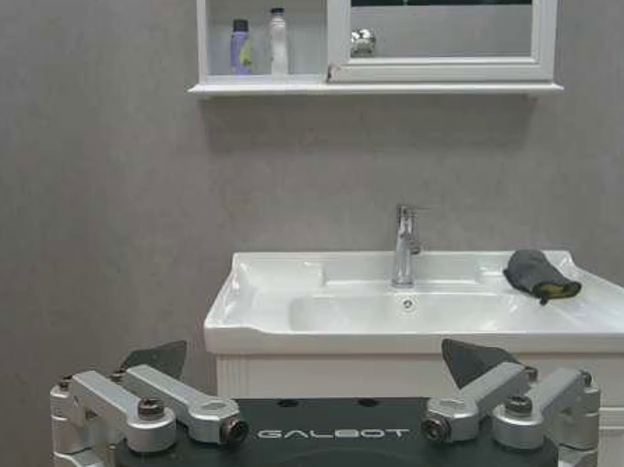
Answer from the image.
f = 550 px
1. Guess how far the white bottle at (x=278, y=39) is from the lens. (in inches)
45.2 in
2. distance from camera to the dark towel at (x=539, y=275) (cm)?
114.2 cm
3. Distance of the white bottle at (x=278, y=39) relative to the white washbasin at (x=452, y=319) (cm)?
68.5 cm
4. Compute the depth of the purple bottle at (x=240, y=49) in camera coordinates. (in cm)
113.9 cm
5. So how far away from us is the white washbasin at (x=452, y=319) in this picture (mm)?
1131 mm
